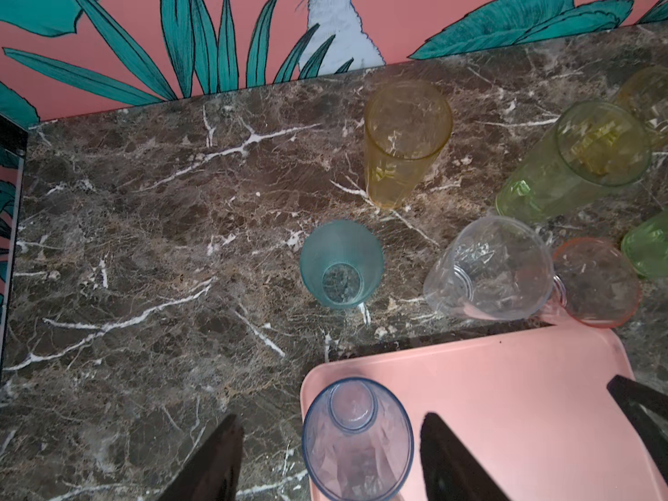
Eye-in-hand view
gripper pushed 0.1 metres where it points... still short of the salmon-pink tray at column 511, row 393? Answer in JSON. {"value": true}
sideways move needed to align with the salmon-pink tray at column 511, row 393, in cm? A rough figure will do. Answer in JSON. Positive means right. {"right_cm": 22}
